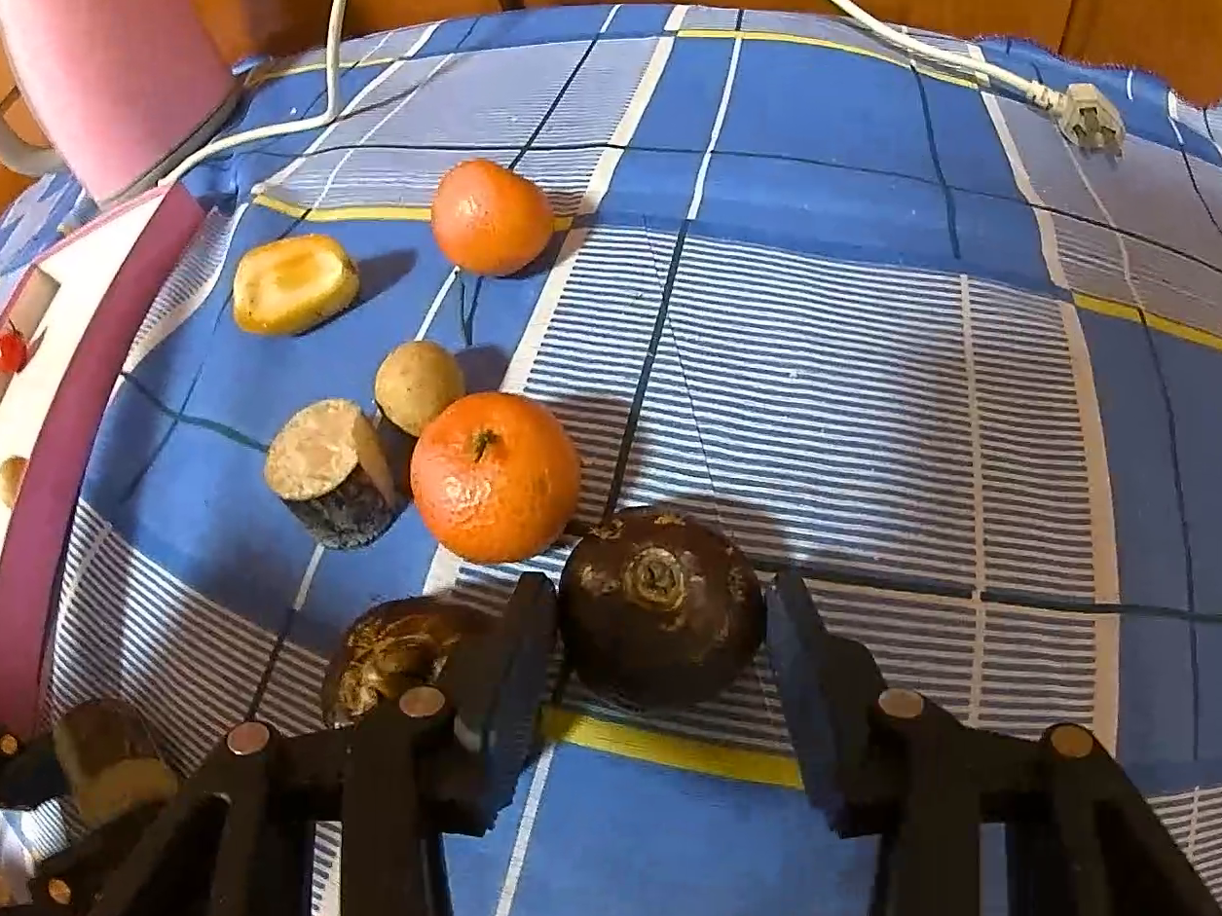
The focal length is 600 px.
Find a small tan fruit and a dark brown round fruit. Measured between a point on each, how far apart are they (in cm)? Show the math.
Small tan fruit: pixel (420, 379), depth ≈ 14.9 cm
Dark brown round fruit: pixel (658, 599), depth ≈ 11.4 cm
Difference in the image plane ≈ 7.8 cm
Depth difference = 14.9 − 11.4 = 3.5 cm
Straight-line distance = √(difference in the image plane² + depth difference²) = √(7.8² + 3.5²) = 8.5 cm
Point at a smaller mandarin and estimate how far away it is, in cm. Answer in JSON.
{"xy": [490, 216], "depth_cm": 16.7}
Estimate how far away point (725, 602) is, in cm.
11.3
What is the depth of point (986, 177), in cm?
20.3
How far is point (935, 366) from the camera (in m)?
0.161
